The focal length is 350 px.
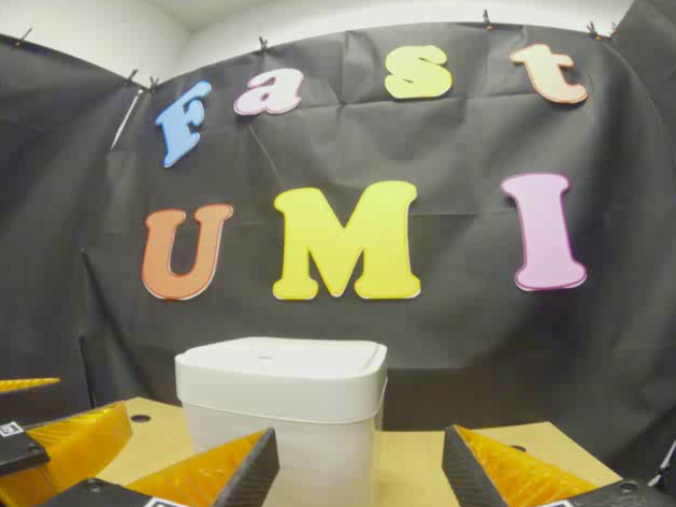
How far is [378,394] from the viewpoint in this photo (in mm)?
293

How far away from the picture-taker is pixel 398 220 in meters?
0.773

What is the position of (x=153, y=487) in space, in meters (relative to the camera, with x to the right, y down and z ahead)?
(-0.069, 0.089, 0.079)

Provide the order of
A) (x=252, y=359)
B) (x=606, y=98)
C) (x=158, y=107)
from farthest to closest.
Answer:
(x=158, y=107) > (x=606, y=98) > (x=252, y=359)

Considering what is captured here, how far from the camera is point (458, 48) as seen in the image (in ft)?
2.757

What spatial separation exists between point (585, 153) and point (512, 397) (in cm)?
67.4

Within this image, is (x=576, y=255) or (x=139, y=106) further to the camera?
(x=139, y=106)

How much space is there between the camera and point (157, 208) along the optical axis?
99.7 cm

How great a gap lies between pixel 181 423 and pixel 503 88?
1284mm

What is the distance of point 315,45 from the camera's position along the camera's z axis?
3.408ft

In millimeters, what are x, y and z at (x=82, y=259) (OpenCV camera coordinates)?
(-908, -4, 963)

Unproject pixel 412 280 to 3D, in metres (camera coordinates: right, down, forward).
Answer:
(0.161, 0.067, 0.732)

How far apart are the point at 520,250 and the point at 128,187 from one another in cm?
124.3

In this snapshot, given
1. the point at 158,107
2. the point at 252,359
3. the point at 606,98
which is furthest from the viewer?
the point at 158,107

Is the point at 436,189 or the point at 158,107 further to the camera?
the point at 158,107

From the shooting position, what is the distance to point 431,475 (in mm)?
459

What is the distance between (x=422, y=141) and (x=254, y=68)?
0.754 meters

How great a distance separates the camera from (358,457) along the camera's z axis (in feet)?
0.837

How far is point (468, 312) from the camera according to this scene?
26.48 inches

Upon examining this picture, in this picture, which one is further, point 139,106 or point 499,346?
point 139,106

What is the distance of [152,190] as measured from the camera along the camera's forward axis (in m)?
1.033

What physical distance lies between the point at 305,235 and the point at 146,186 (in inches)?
26.47

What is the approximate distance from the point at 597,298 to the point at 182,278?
3.416 feet
